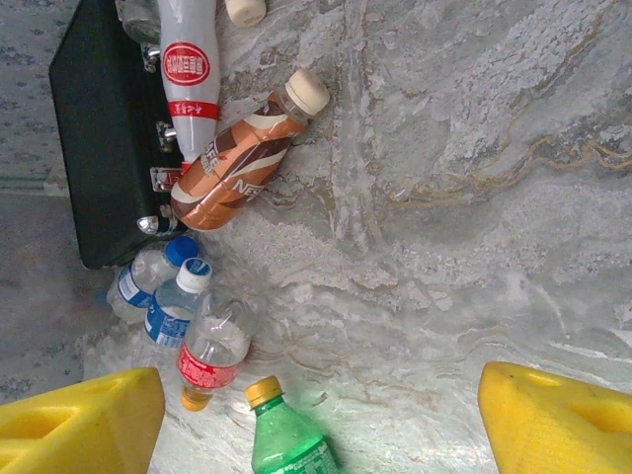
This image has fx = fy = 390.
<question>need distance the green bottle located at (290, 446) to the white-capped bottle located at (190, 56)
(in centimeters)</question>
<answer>34.3</answer>
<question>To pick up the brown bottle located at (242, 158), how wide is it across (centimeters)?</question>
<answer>4.8</answer>
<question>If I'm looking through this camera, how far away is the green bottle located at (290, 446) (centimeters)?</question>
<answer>29.5</answer>
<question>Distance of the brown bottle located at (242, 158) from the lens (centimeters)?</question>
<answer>29.9</answer>
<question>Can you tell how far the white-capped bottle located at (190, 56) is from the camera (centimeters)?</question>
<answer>34.7</answer>
